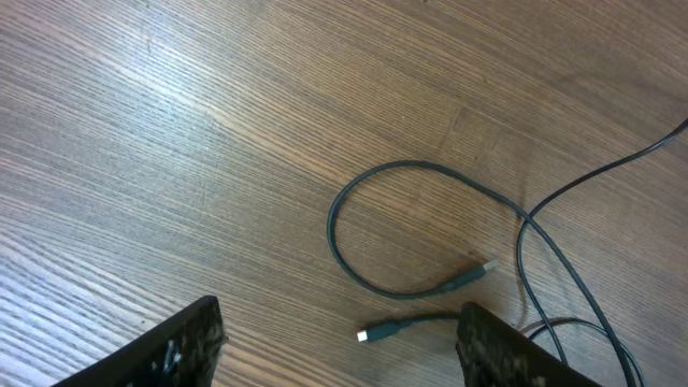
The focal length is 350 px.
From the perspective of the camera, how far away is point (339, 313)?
0.849 feet

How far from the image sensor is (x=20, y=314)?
23.0 cm

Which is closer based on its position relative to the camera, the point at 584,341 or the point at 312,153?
the point at 312,153

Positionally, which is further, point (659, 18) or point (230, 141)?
point (659, 18)

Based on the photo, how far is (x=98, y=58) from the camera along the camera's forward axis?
235 mm

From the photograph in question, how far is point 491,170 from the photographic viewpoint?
0.274 m

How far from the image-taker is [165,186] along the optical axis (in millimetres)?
242

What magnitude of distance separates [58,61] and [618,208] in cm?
43.9

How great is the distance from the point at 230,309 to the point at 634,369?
33.8 cm

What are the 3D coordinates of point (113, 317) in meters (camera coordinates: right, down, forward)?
(-0.159, 0.085, 0.238)

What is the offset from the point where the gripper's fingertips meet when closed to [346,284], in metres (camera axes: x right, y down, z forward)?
(0.002, 0.033, 0.164)

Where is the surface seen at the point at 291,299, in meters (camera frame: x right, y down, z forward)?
(-0.039, 0.077, 0.254)

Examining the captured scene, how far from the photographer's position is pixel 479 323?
85 millimetres

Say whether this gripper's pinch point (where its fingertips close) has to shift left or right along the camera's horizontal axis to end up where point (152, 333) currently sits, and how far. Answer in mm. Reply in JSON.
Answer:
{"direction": "left", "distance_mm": 38}

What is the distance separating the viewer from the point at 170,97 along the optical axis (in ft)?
0.794

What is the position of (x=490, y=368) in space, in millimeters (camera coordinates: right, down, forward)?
(34, 40, 80)

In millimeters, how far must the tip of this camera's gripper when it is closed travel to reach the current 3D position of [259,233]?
167

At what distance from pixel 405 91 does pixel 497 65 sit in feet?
0.259

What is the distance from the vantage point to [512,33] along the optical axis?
276 millimetres

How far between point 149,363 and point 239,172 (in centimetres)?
19.5

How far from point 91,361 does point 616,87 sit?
45.3 centimetres

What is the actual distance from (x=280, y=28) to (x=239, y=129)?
79 mm

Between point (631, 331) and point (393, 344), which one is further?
point (631, 331)

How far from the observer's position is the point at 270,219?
0.252 meters

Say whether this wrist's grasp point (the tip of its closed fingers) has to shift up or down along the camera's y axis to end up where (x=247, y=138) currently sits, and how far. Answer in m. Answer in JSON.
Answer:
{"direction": "up", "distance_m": 0.074}
